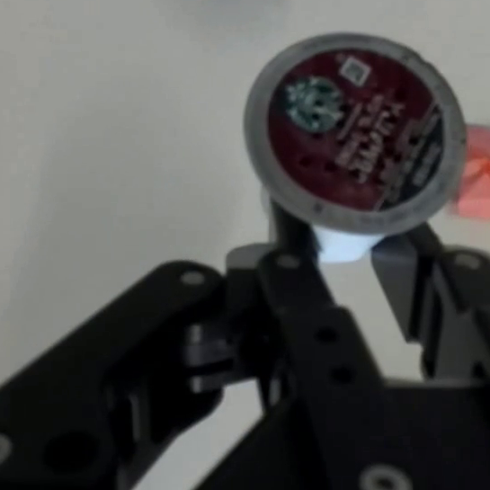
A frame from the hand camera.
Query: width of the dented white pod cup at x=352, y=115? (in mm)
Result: about 45 mm
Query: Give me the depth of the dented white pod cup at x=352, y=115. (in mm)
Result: about 138 mm
